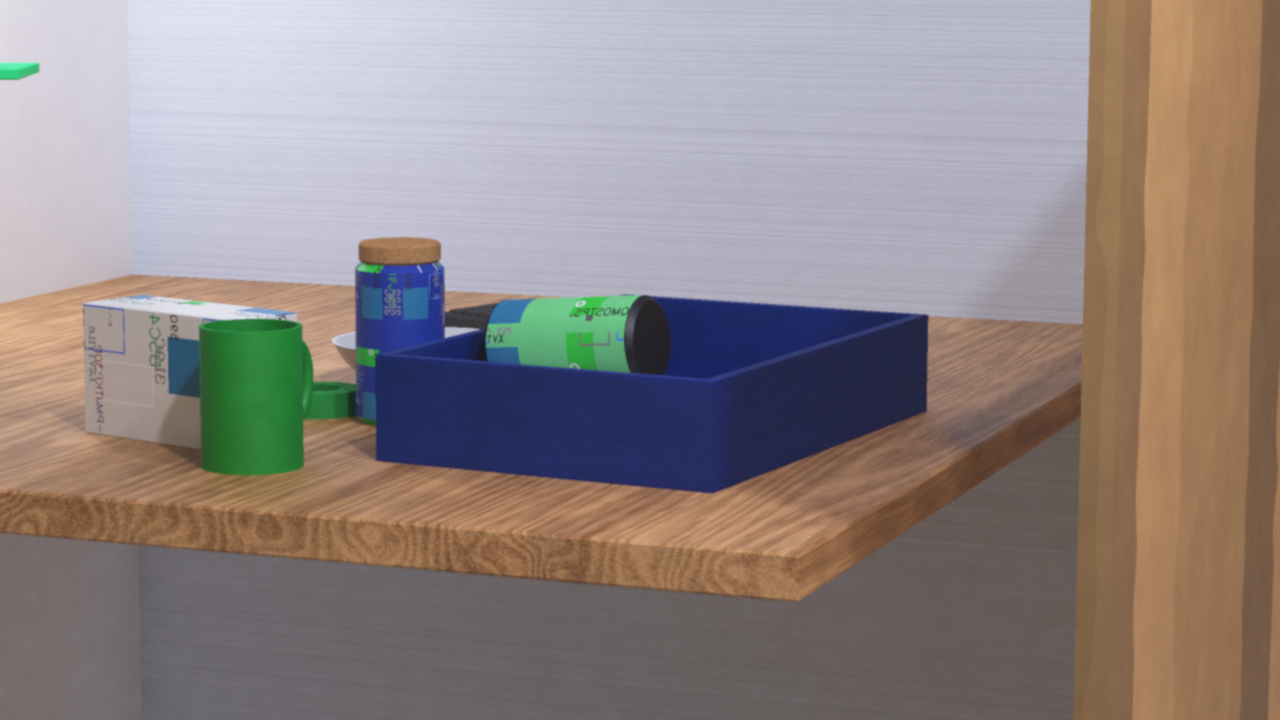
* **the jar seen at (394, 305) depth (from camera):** 2.36 m
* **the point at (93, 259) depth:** 3.23 m
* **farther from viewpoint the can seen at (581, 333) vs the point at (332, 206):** the point at (332, 206)
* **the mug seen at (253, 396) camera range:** 2.17 m
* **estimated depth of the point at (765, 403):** 2.19 m
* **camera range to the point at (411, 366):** 2.21 m
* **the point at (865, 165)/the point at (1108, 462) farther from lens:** the point at (865, 165)
